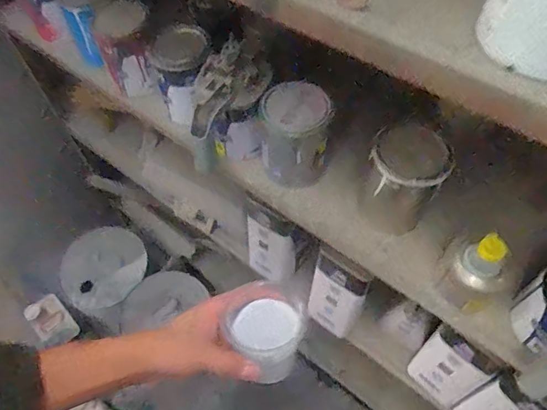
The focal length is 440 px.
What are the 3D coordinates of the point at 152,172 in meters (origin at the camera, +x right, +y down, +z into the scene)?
(-0.305, -0.083, 1.101)

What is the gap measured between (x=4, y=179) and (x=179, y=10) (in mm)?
877

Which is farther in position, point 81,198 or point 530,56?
point 81,198

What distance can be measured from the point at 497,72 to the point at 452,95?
0.114ft

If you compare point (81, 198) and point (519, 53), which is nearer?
point (519, 53)

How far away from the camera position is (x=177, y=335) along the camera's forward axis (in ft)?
1.33

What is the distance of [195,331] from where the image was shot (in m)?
0.41

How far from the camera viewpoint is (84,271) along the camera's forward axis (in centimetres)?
131.9

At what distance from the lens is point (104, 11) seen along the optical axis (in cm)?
75.1

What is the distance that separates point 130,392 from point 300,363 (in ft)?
1.81

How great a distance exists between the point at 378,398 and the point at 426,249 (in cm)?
87.4

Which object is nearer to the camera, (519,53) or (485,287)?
(519,53)

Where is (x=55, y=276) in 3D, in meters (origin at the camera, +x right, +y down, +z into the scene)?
(-0.652, 0.214, 1.310)

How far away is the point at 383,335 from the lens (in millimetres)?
881

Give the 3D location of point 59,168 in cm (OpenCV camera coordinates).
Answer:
(-61.0, -10.3, 125.0)

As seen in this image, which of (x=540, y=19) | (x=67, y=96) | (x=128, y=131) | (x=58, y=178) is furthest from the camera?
(x=58, y=178)

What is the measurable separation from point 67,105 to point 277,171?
59.8 cm

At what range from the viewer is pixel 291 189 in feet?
2.35

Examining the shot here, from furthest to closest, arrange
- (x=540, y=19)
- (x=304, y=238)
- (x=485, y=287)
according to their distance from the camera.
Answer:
(x=304, y=238) → (x=485, y=287) → (x=540, y=19)

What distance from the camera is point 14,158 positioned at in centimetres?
119.0

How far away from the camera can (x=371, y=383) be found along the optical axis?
1333 mm

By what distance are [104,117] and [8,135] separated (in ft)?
0.90

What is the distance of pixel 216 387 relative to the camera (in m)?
1.42
